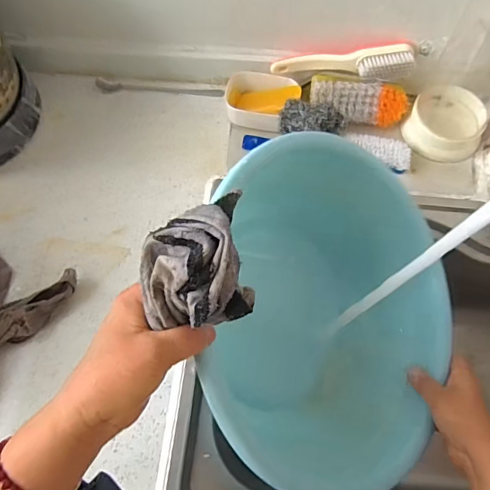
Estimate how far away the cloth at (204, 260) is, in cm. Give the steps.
Edge pixels: (197, 205), (197, 327)
True size across the view: about 7.6 cm
Size in the image = 327 - 205 = 122 px
Focal length: about 420 px
Depth = focal length * true size / size in the image = 420 * 7.6 / 122 = 26.2 cm
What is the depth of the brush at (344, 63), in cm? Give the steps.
Edge pixels: (271, 73), (416, 55)
True size across the view: about 20.4 cm
Size in the image = sqrt((416 - 271)^2 + (73 - 55)^2) = 146 px
Depth = focal length * true size / size in the image = 420 * 20.4 / 146 = 58.7 cm
